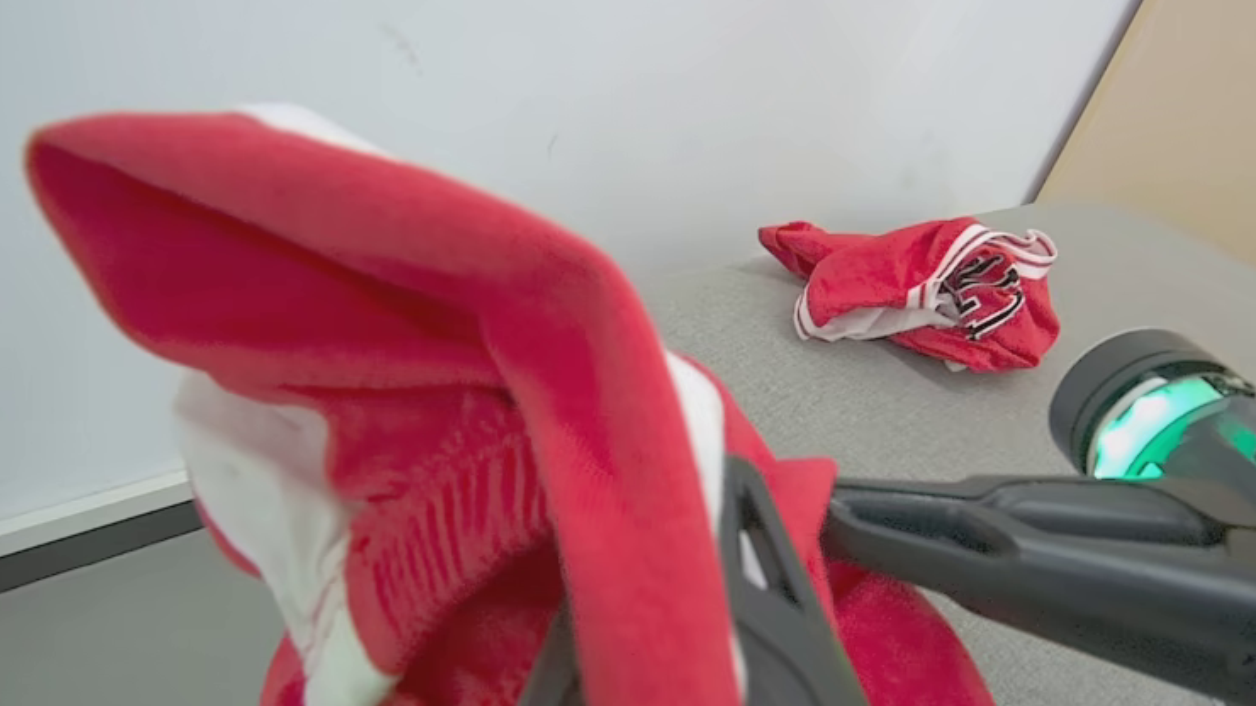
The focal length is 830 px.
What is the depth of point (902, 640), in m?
0.140
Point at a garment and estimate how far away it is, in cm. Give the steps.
Position in the image: (934, 284)
Endpoints: (798, 298), (1047, 293)
Span in pixels = sqrt((1047 - 798)^2 + (298 - 293)^2) = 249 px
Actual span: about 17.9 cm
Depth = focal length * actual span / span in pixels = 830 * 17.9 / 249 = 59.7 cm
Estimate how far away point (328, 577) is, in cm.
11.3
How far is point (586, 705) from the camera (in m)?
0.071
